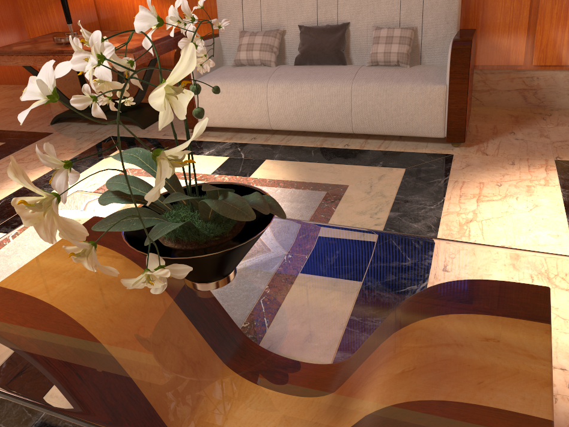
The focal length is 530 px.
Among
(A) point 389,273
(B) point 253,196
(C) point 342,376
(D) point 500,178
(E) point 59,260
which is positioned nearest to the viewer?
(C) point 342,376

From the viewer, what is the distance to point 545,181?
255 cm

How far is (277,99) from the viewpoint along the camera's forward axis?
126 inches

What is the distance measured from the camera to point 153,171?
1.17 m

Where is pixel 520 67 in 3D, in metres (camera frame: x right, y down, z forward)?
(1.51, -0.94, 3.36)

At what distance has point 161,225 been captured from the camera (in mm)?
1050

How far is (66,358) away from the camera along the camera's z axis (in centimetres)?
104

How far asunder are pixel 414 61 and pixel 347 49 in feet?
1.41

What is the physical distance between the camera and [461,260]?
121 cm

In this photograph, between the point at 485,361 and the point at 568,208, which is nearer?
the point at 485,361

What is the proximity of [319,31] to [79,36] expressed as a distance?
1657 mm

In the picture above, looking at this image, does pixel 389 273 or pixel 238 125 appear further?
pixel 238 125

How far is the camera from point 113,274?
0.78 m

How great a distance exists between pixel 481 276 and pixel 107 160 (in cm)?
266

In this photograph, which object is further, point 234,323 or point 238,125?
point 238,125

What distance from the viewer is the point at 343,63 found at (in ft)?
10.7

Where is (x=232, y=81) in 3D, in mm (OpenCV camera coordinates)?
(-327, -826, 3298)

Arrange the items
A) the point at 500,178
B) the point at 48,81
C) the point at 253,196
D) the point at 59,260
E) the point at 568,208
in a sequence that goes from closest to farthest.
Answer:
the point at 48,81, the point at 253,196, the point at 59,260, the point at 568,208, the point at 500,178

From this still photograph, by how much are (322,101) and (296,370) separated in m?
2.36

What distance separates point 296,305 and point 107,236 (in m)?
0.62

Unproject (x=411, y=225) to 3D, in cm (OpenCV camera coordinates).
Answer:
(55, 5, 230)

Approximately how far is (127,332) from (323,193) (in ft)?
5.45

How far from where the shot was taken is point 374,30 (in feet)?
10.4
